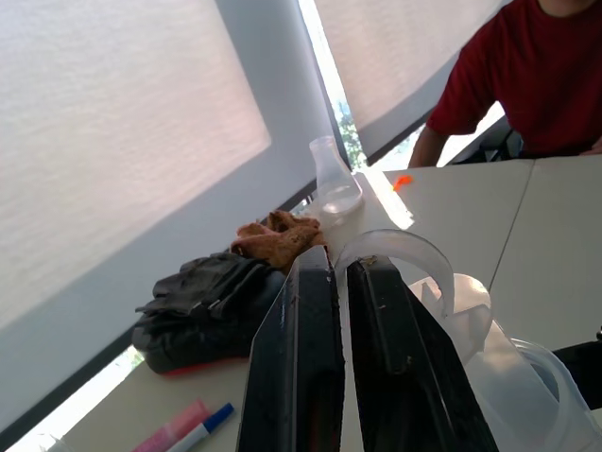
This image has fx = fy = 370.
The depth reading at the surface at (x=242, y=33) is 86.9cm.
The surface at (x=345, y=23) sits 107.2cm from the camera.
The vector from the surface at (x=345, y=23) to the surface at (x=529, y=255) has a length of 89.5cm.
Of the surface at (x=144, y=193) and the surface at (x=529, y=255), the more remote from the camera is the surface at (x=144, y=193).
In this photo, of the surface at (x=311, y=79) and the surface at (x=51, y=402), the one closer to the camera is the surface at (x=51, y=402).
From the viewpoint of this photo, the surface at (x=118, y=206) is 72.1cm away.
